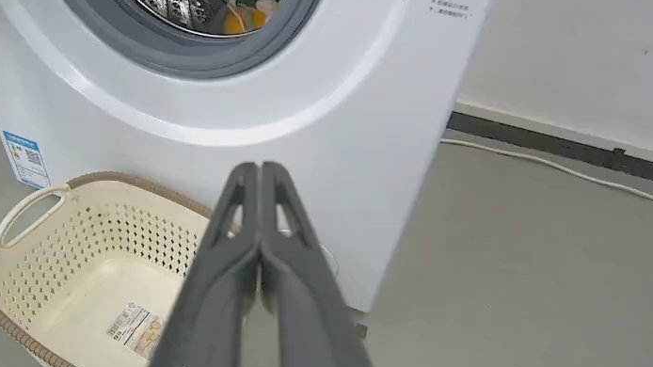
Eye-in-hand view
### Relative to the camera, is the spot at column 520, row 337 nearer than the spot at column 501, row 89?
Yes

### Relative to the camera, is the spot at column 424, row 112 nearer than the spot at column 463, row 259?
Yes

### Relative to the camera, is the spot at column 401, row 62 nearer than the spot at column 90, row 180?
Yes

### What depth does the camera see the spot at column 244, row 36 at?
0.480m

